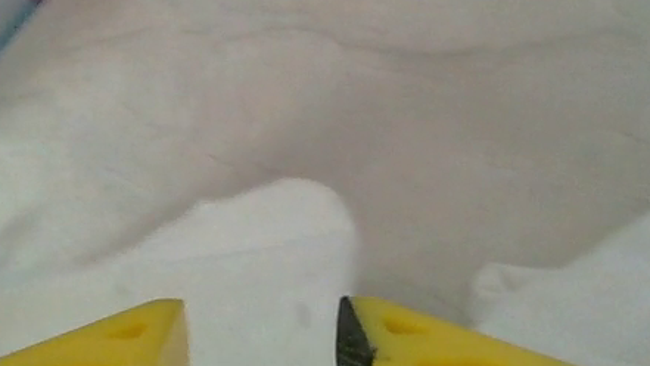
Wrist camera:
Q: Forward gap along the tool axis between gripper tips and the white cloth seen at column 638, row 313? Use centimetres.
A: ~12.5 cm
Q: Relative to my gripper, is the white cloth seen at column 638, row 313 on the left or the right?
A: right
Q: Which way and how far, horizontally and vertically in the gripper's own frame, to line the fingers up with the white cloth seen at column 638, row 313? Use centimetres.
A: right by 17.2 cm and down by 12.5 cm
